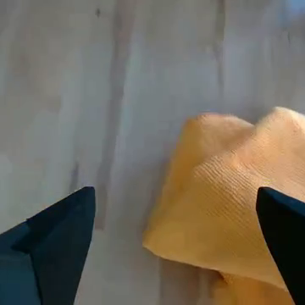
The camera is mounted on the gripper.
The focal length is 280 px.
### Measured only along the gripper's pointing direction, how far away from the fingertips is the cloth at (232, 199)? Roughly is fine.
About 3 cm.

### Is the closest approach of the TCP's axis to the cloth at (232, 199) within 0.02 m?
No.

